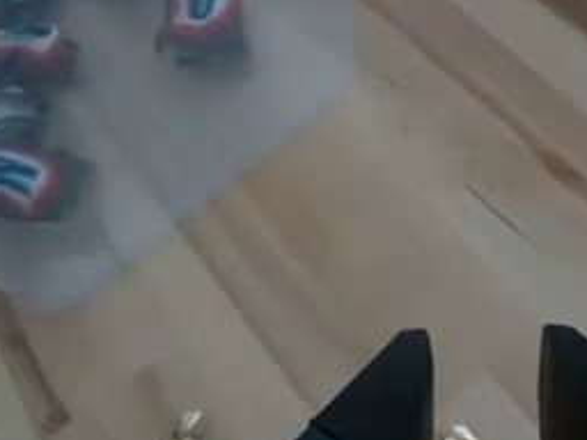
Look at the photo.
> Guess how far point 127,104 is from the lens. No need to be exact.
216 millimeters
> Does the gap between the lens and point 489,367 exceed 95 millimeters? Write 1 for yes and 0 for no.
1
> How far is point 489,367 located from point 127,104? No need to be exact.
128 millimeters
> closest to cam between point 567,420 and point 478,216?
point 567,420
